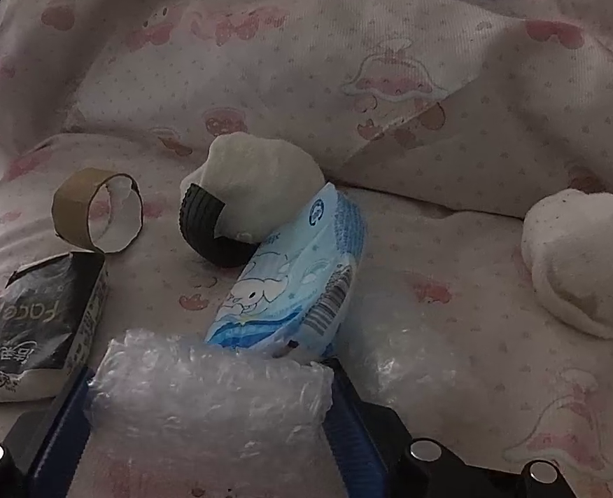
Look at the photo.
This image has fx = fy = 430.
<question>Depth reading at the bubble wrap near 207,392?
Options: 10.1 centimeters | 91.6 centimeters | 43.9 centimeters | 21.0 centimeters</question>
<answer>10.1 centimeters</answer>
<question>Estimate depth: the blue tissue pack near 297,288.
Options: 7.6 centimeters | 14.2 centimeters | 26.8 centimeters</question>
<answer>14.2 centimeters</answer>
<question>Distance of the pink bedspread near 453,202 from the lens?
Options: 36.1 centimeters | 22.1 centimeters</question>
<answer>22.1 centimeters</answer>
